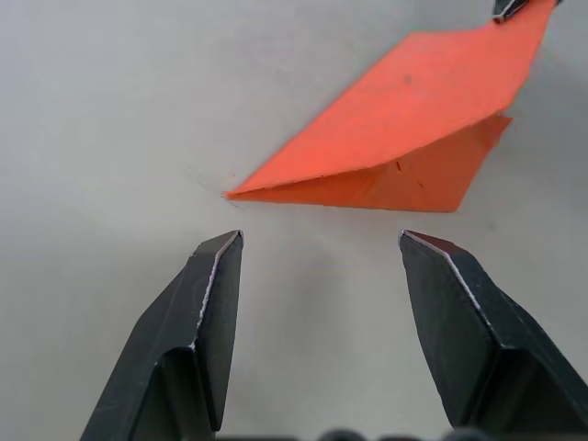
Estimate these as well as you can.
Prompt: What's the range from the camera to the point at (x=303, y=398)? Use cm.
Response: 10.2

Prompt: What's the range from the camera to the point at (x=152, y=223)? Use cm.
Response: 12.5

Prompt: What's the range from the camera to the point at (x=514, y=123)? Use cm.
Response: 21.0

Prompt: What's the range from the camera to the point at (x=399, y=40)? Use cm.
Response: 22.2

